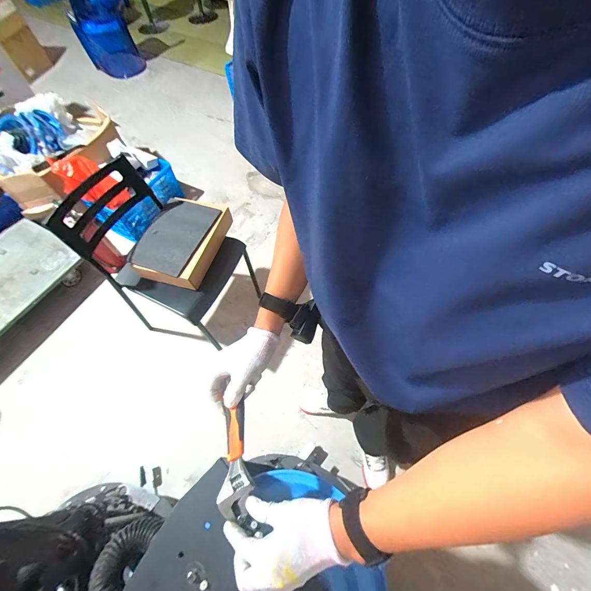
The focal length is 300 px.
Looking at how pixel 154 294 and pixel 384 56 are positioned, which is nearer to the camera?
pixel 384 56

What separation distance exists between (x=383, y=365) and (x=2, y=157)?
2.101 m

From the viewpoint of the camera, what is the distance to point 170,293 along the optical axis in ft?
3.656

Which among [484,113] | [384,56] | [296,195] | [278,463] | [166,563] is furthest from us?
[278,463]

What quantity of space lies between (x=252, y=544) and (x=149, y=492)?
39.60 inches

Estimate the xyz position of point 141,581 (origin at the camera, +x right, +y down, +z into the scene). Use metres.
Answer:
(-0.189, 0.351, 0.374)

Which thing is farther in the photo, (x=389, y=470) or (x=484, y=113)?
(x=389, y=470)

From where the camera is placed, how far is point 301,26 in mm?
203

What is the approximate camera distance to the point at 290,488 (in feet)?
1.722

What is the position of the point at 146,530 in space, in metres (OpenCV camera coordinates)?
(-0.230, 0.364, 0.472)

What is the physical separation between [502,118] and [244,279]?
1515 mm

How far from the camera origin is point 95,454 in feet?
4.993

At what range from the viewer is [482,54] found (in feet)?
0.417

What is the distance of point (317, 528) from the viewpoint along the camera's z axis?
33.7cm

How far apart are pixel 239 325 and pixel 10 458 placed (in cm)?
116.2

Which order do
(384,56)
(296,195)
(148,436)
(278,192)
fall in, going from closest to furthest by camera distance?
(384,56) < (296,195) < (148,436) < (278,192)

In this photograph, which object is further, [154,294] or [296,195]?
[154,294]

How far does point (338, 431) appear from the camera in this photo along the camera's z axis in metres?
1.264

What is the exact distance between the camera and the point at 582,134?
0.401 ft

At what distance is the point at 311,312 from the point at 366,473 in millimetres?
969

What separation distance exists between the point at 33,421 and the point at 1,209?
107.4cm

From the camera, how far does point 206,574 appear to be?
0.372 meters

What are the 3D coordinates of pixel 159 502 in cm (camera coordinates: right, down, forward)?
(-46.5, 70.6, 104.2)
